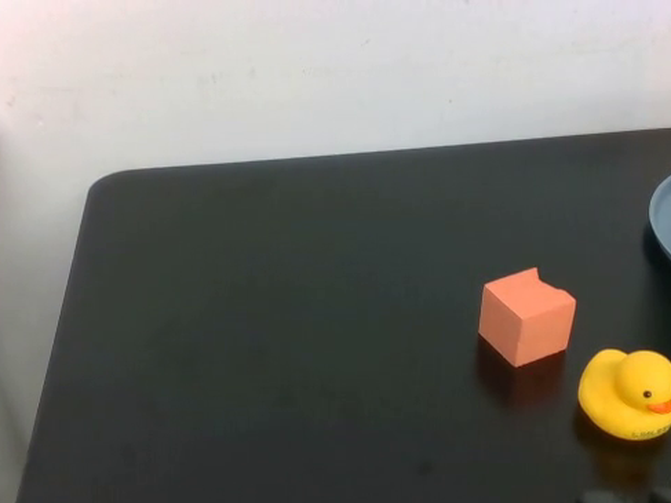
If something were placed exactly halfway between the yellow rubber duck and the orange cube at pixel [525, 323], would it appear to the right of the yellow rubber duck?
No.
If you covered the half of the photo that doesn't show the yellow rubber duck, which half would stay visible, left or right?
Right.
Suppose a fan blew on the orange cube at pixel [525, 323] from the side that faces away from the centre of the picture. Which way would it get pushed, left or right?
Left.
